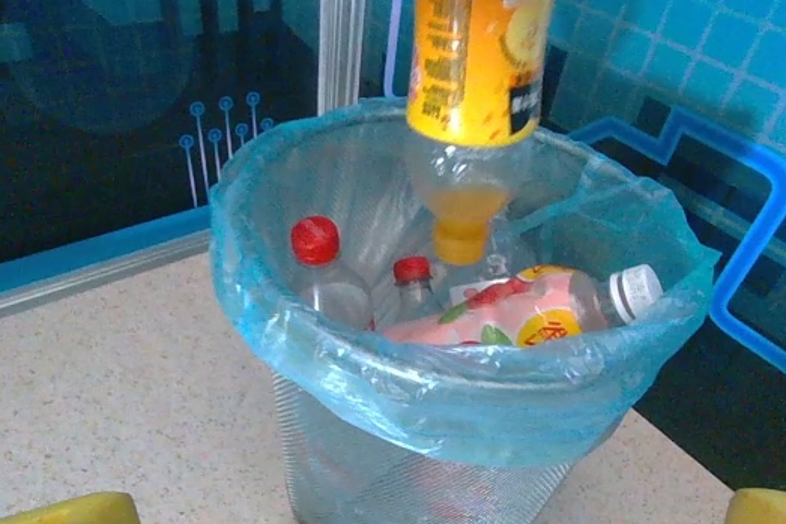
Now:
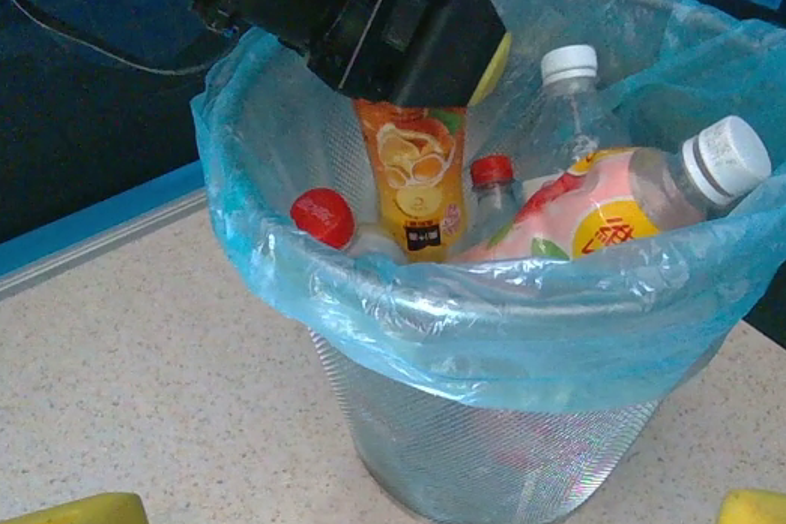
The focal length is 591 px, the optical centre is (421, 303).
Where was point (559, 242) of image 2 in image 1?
[508, 333]
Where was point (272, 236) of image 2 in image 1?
[288, 311]
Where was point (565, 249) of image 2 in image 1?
[512, 339]
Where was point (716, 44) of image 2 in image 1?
[619, 190]
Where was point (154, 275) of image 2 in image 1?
[96, 331]
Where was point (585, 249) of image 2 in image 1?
[528, 341]
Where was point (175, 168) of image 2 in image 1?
[122, 230]
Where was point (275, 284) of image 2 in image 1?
[285, 349]
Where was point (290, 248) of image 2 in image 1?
[303, 322]
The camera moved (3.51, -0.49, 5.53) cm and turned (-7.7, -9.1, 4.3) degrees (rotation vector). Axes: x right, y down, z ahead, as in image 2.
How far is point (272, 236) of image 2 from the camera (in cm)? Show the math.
Same point in image 1: (288, 311)
Lens distortion: small
With the camera's turn undone = (288, 311) rotated by (7.7, 9.1, -4.3) degrees = (382, 238)
Shift in x = 382 - 272 = 110 px
Pixels from centre = 382 - 421 = -39 px
Depth = (focal length × move right - pixels from centre × move ahead) / shift = (591 × 3.51 - (-39) × 5.53) / 110 = (2074.41 - (-215.67)) / 110 = 2290.08 / 110 = 20.8 cm
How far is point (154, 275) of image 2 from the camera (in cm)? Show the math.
Same point in image 1: (96, 331)
Lens distortion: small
With the camera's turn undone = (96, 331) rotated by (7.7, 9.1, -4.3) degrees = (209, 271)
Shift in x = 209 - 154 = 55 px
Pixels from centre = 209 - 421 = -212 px
Depth = (focal length × move right - pixels from centre × move ahead) / shift = (591 × 3.51 - (-212) × 5.53) / 55 = (2074.41 - (-1172.36)) / 55 = 3246.77 / 55 = 59.0 cm
